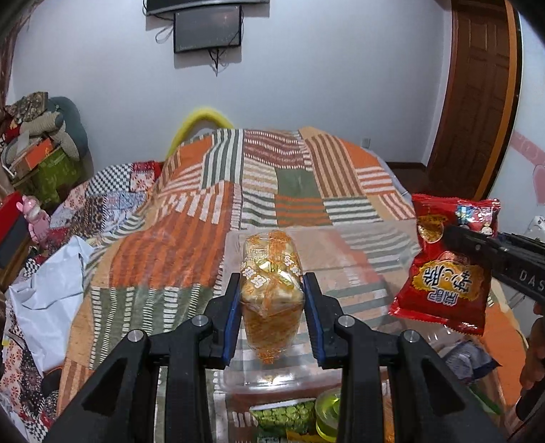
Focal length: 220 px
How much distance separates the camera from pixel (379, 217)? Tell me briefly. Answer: 0.461 m from the camera.
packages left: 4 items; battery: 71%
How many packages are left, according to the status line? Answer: 4 items
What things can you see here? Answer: Clear plastic bin, packaged snacks, red bag, striped bedding, grippers, wooden door, wall-mounted black box
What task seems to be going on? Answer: Moving snack packages into or out of a clear bin
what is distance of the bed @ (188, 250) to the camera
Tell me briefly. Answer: 0.286 m, roughly.
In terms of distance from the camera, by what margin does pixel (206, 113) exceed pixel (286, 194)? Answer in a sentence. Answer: It's 0.714 m farther away.
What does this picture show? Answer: A gripper's dark fingers hold a clear package of golden-brown food over a clear plastic bin on a striped bed, while a black gripper at the right holds a red snack bag.
